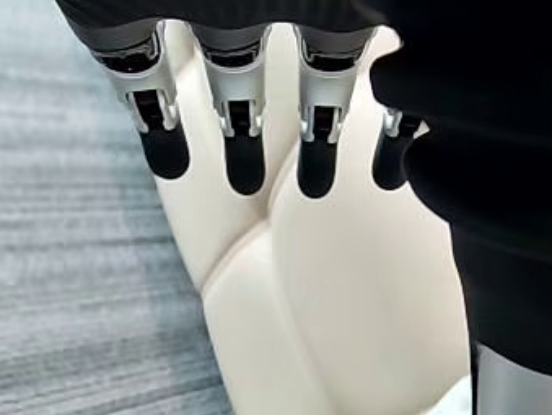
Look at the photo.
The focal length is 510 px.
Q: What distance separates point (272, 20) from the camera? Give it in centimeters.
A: It's 9.5 cm away.
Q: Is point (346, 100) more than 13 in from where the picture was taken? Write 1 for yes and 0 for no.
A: 0
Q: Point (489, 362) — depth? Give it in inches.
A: That's 2.3 in.
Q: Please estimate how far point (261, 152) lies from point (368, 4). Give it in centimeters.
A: Somewhere around 13.1 cm.
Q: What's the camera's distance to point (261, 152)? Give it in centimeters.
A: Roughly 19.1 cm.
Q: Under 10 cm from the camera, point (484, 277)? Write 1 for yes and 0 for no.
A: 1
